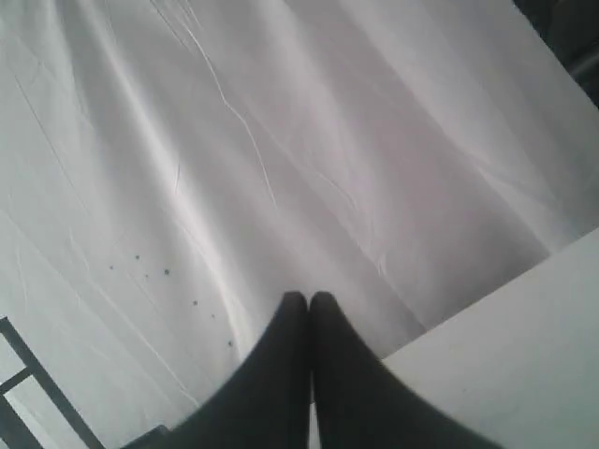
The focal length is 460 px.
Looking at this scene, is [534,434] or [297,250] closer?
[534,434]

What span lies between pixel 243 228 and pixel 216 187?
0.299 feet

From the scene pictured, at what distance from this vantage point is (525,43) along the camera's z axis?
79.4cm

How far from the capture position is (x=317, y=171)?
83.9 centimetres

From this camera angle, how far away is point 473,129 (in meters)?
0.807

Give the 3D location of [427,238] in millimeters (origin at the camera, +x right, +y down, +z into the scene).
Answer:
(226, 61, 811)

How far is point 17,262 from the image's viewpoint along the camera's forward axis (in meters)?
0.878

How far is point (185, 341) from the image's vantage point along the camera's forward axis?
0.864 m

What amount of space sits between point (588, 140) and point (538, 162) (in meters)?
0.087

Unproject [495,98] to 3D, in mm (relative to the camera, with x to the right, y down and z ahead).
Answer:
(340, -182, 801)

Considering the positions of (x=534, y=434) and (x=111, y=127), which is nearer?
(x=534, y=434)

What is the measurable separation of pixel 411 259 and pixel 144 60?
1.988ft

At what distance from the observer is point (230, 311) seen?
85.3cm

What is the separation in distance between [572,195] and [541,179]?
0.055m

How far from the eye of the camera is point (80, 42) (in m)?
0.859

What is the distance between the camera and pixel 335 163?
835 millimetres

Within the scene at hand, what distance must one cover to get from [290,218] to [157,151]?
0.276m

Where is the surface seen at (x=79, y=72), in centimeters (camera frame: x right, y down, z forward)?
(-40.6, -24.5, 86.2)

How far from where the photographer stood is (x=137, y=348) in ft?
2.858

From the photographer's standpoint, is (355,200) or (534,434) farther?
(355,200)

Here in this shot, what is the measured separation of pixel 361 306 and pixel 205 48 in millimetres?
549
